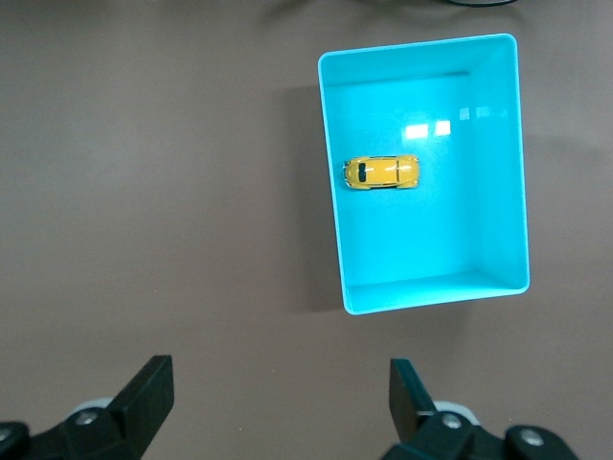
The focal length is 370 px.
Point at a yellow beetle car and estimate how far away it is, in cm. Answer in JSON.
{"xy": [380, 172], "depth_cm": 51.3}
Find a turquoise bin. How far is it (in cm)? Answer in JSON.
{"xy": [520, 182], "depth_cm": 44.3}
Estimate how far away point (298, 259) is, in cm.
56.0
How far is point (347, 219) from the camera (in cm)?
55.6
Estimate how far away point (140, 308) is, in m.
0.560
